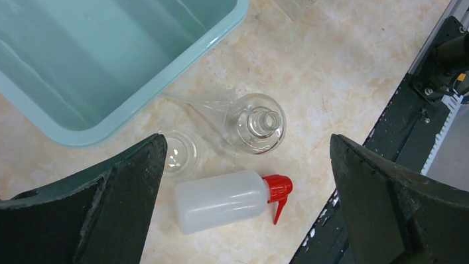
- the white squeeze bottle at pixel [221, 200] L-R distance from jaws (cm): left 2.9
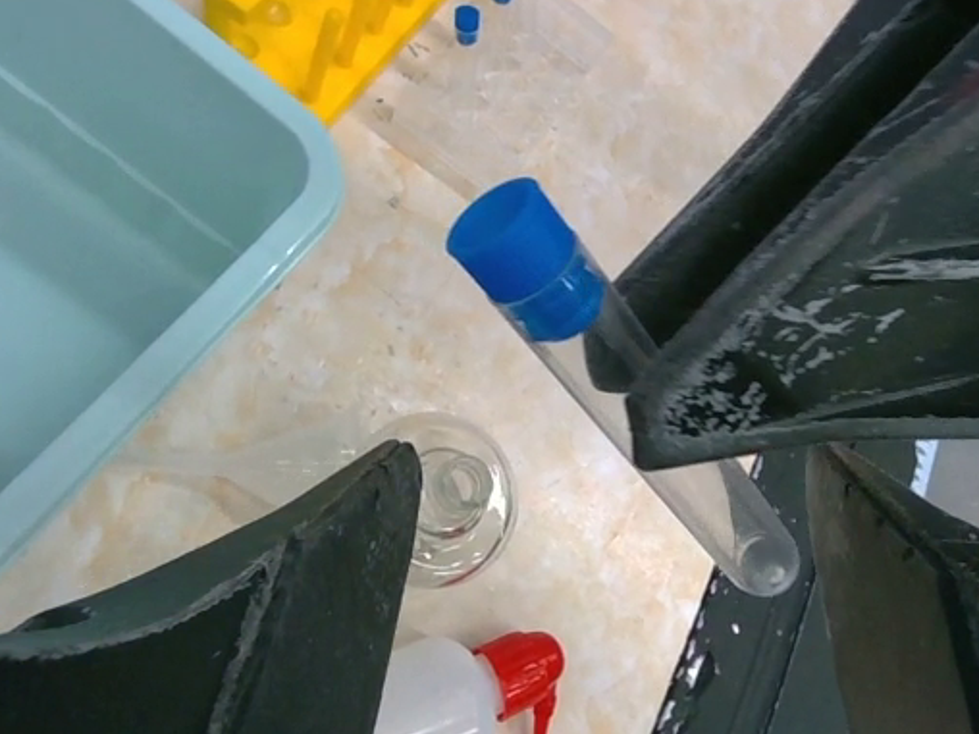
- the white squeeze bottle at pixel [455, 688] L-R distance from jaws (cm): left 6.4
